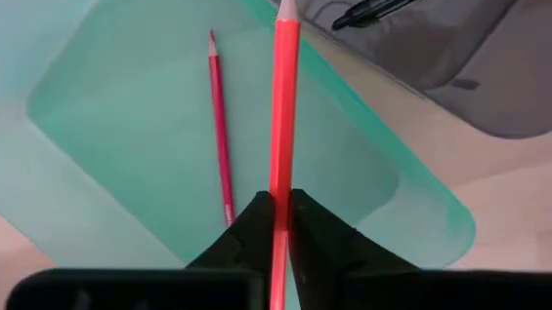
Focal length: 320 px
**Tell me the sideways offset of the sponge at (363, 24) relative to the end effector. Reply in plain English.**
No sponge in view, so I can't say.

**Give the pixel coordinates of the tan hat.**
There isn't a tan hat in this view.

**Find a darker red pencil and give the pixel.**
(219, 127)

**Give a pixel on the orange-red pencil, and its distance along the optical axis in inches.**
(282, 108), 3.7 inches

